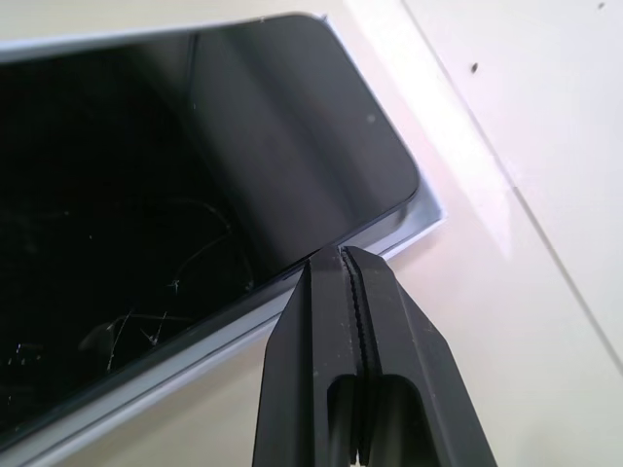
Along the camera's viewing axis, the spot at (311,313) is 2.7 inches out.
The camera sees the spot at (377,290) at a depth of 2.8 inches.
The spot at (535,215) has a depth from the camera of 6.4 inches.
